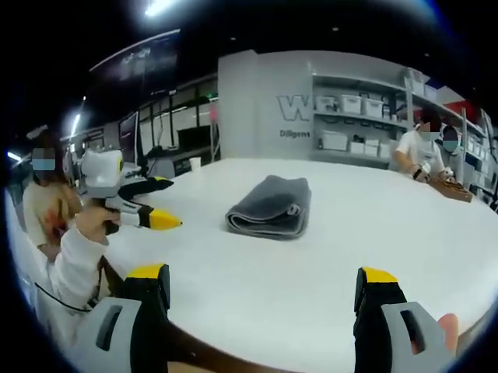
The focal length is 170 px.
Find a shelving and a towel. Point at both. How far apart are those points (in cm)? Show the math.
Shelving: pixel (352, 116), depth: about 170.8 cm
Towel: pixel (271, 206), depth: about 39.5 cm
Gap across the image: about 158.1 cm
Depth gap = 170.8 - 39.5 = 131.3 cm
Straight-line distance = sqrt(gap across the image^2 + depth gap^2) = sqrt(158.1^2 + 131.3^2) = 205.5 cm
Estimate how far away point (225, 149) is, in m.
3.010
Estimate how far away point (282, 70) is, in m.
2.274
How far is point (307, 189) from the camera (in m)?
0.550
